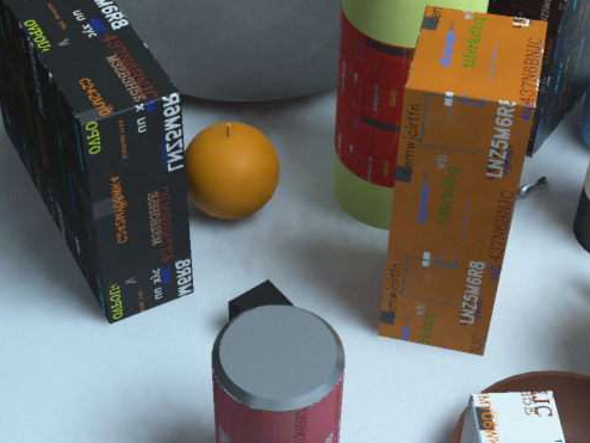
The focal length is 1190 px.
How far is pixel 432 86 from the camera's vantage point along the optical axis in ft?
2.00

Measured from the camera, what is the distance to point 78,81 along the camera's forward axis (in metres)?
0.66

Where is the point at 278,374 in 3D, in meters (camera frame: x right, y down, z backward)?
(-0.008, 0.074, -0.579)

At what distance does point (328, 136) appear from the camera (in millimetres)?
881

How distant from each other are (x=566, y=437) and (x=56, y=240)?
0.35 metres

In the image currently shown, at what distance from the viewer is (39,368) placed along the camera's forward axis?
2.392 ft

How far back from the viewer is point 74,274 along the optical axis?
0.78 metres

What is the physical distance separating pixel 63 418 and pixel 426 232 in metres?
0.24

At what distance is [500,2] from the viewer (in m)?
0.80

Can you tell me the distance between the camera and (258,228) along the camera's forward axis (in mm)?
815

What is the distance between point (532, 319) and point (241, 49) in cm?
33.0

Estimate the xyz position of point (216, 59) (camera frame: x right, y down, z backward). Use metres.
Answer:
(-0.062, -0.128, -0.937)

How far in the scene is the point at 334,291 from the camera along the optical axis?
777mm
